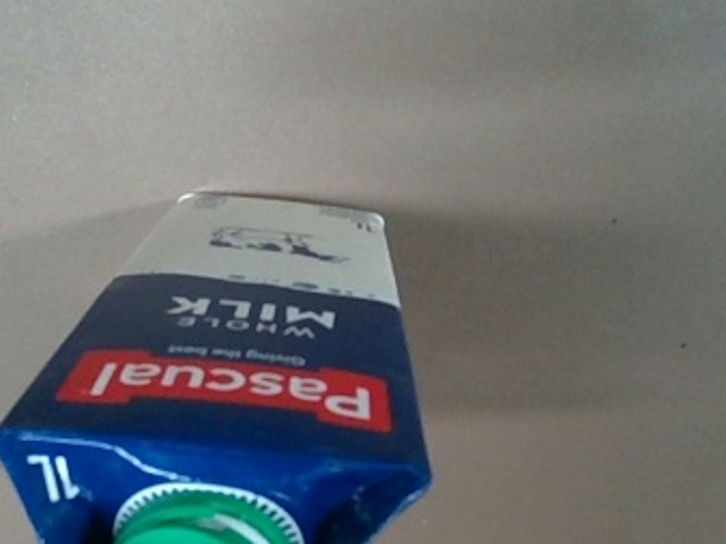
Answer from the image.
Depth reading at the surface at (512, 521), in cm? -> 34.5 cm
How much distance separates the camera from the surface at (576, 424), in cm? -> 33.4 cm
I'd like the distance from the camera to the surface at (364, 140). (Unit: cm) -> 30.1 cm
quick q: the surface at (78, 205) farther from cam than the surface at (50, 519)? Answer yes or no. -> Yes
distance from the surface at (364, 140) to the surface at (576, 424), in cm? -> 14.0 cm
